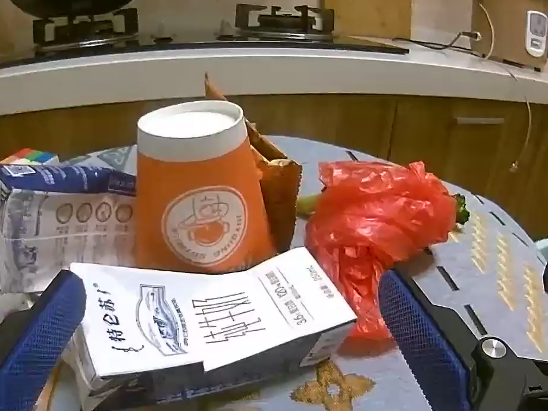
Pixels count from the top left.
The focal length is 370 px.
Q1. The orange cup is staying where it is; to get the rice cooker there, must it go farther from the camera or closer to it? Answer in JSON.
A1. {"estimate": "closer"}

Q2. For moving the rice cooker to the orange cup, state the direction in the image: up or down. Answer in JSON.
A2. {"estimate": "down"}

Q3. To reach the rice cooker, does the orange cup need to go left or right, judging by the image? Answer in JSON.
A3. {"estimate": "right"}

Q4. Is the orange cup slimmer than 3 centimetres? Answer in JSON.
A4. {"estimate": false}

